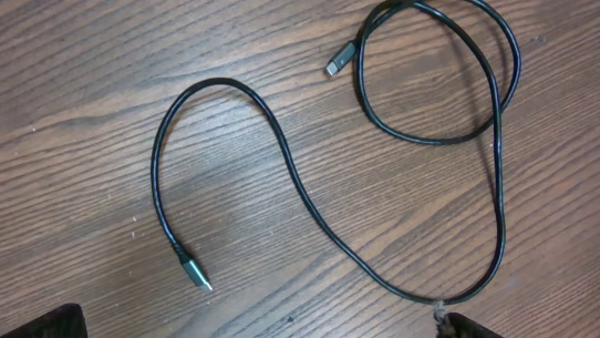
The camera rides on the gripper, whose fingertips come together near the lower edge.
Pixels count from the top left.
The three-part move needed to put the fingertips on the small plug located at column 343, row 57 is 5.7 cm right, 5.0 cm up and 21.4 cm forward.
